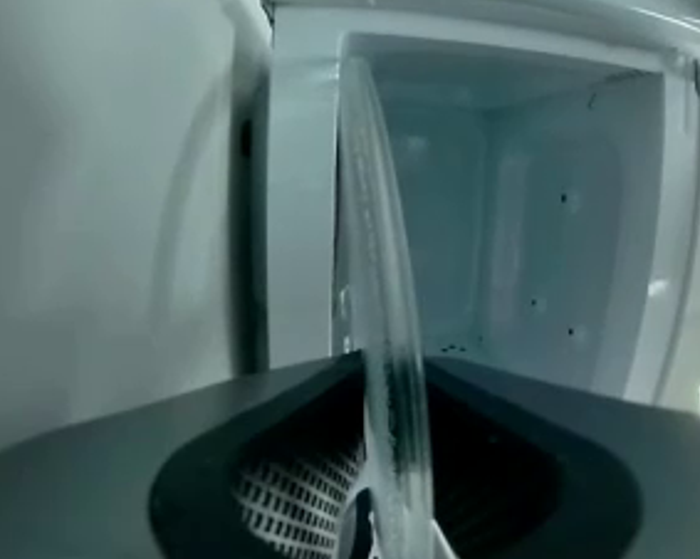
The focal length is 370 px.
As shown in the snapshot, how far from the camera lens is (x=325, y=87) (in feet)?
0.445

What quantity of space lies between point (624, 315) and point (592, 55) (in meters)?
0.154

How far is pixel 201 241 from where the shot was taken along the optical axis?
14.0 cm

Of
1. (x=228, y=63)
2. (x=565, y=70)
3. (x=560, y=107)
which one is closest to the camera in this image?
(x=228, y=63)

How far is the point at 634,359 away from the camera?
190 mm

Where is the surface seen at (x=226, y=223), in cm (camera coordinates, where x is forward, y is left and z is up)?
(16.3, 5.5, 2.3)

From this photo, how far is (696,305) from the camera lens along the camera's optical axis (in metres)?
0.175

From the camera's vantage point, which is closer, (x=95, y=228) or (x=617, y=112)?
(x=95, y=228)

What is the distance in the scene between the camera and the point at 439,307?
1.438ft

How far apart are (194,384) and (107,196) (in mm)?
86

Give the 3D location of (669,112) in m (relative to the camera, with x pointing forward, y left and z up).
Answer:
(0.141, -0.169, 0.077)

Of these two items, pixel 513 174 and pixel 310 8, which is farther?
pixel 513 174

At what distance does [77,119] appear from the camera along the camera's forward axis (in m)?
0.062

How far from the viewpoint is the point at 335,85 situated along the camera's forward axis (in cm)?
13.6

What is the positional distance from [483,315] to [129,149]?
41.0 centimetres

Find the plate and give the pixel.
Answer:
(379,325)

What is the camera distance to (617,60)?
0.430 ft

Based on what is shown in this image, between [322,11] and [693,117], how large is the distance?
0.670ft
